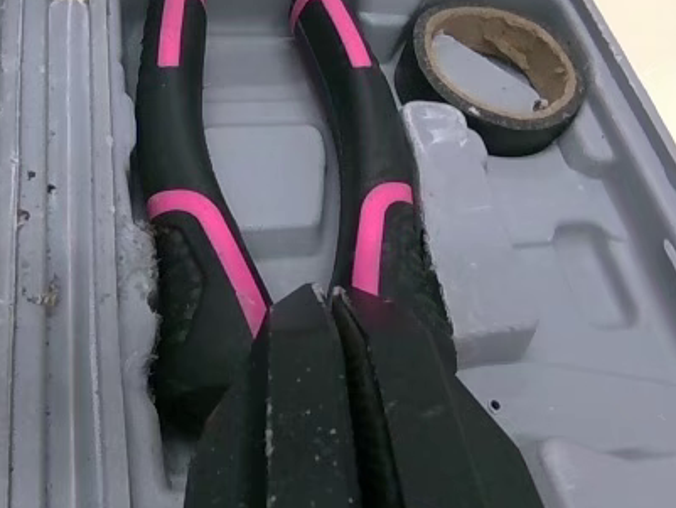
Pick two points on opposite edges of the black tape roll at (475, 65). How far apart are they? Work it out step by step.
Physical span ≈ 4.1 cm
Edge pixels: (414, 29), (571, 122)
Span in pixels = √((571 - 414)² + (122 - 29)²) = 182 px
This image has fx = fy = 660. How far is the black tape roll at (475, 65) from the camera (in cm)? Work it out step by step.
Distance from the camera = focal length · physical span / span in pixels = 660 · 4.1 / 182 = 14.9 cm
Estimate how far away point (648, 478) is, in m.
0.103
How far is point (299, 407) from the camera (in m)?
0.066
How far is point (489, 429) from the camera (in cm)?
6.6
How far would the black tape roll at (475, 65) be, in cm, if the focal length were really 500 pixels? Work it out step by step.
Distance from the camera = focal length · physical span / span in pixels = 500 · 4.1 / 182 = 11.3 cm
